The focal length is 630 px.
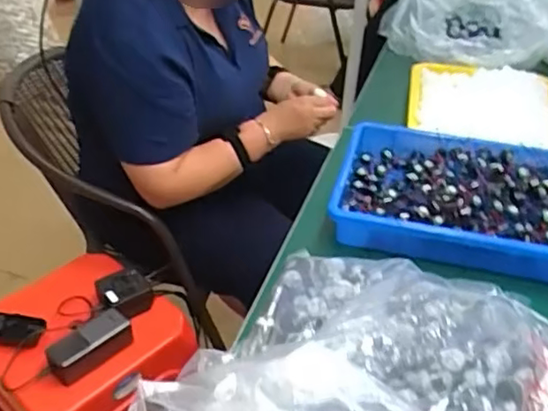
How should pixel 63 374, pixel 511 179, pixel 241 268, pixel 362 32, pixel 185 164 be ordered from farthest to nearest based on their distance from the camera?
pixel 362 32 > pixel 241 268 > pixel 185 164 > pixel 63 374 > pixel 511 179

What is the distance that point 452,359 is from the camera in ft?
1.941

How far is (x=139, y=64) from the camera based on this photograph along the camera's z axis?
1031 millimetres

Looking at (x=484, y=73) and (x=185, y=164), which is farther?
(x=484, y=73)

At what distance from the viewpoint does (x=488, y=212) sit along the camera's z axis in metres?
0.820

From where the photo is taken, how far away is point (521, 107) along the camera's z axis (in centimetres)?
125.3

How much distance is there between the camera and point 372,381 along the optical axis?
45.3cm

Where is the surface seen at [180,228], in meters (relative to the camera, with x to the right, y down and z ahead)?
(-0.175, 0.044, 1.188)

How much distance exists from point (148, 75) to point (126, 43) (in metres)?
0.064

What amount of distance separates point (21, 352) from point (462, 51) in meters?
1.020

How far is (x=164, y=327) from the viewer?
109.1 cm

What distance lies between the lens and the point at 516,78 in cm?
124.5

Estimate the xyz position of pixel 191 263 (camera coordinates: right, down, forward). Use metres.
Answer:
(-0.161, 0.112, 1.234)

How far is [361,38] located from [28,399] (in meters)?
2.242

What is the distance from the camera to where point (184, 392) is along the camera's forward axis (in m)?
0.483

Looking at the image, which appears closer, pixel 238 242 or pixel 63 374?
pixel 63 374

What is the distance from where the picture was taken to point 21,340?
104.6cm

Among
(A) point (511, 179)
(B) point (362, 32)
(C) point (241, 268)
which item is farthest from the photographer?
(B) point (362, 32)

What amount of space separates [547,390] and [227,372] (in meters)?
0.268

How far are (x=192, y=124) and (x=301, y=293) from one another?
0.504 m

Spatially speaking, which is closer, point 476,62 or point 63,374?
point 63,374

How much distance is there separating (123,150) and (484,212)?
2.296 ft

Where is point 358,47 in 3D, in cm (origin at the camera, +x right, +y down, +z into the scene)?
(38.2, -71.4, 285.7)
